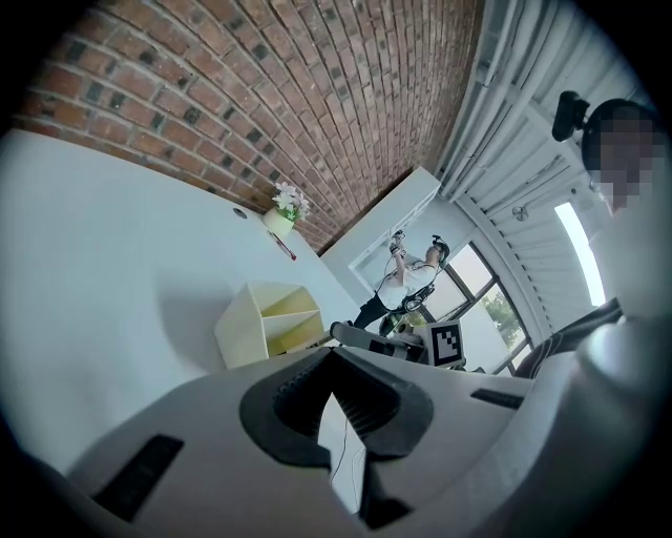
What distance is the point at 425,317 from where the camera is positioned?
2596 mm

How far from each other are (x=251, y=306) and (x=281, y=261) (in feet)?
1.239

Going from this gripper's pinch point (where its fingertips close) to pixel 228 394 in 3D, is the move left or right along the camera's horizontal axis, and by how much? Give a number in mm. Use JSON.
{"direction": "left", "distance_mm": 53}

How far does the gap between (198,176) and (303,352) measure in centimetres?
58.5

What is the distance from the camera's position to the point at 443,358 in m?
0.166

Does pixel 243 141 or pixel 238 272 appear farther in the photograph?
pixel 243 141

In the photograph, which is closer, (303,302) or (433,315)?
(303,302)

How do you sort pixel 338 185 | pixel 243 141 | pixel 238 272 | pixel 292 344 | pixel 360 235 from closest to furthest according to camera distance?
1. pixel 292 344
2. pixel 238 272
3. pixel 243 141
4. pixel 338 185
5. pixel 360 235

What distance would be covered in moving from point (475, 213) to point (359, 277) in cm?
233.9

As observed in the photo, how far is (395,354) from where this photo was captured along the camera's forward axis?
0.585 feet

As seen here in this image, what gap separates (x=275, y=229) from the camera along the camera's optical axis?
23.68 inches

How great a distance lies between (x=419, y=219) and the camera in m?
2.343

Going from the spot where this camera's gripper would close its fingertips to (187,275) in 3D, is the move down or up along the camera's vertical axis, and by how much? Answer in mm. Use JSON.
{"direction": "up", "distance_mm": 43}

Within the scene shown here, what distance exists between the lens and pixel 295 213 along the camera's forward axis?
0.636 meters

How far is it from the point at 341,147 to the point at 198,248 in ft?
2.412

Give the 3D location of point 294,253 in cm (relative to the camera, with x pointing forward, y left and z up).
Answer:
(63.3, 16.5, 6.3)

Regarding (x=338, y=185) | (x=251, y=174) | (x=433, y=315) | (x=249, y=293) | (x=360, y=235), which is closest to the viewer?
(x=249, y=293)

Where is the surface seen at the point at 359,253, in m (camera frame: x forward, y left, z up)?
(1.400, -0.223, 0.139)

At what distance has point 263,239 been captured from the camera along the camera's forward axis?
50.1cm

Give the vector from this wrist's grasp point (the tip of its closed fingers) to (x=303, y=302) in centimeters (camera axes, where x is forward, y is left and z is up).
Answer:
(14.0, 5.8, 0.0)

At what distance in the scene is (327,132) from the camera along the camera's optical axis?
531mm

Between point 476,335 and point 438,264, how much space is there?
7.240 feet

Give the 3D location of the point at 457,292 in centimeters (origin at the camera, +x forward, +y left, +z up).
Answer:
(240.5, -219.3, -42.0)

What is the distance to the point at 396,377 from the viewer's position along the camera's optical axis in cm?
6.5

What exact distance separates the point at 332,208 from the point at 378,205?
0.516 m

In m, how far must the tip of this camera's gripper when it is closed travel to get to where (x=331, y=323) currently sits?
0.384
